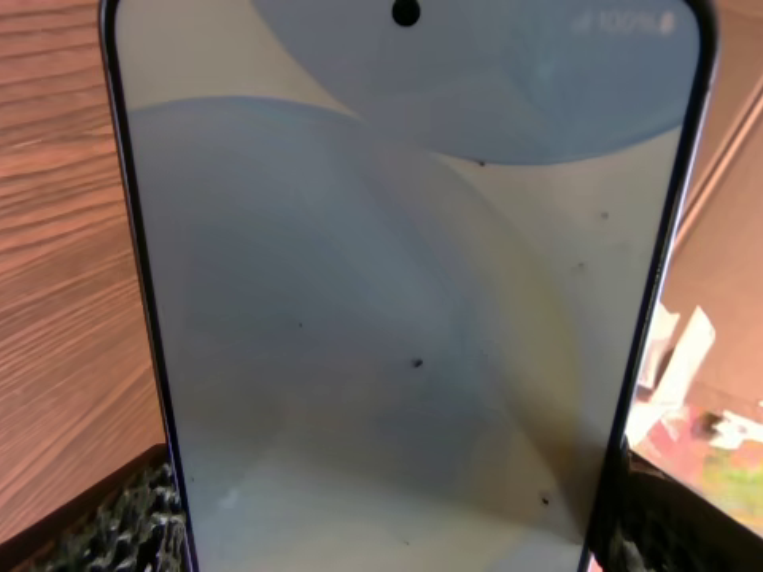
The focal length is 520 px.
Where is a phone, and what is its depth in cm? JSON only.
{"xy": [406, 159], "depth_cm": 7.1}
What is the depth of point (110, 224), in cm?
26.0
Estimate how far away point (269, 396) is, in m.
0.09
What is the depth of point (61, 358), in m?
0.26
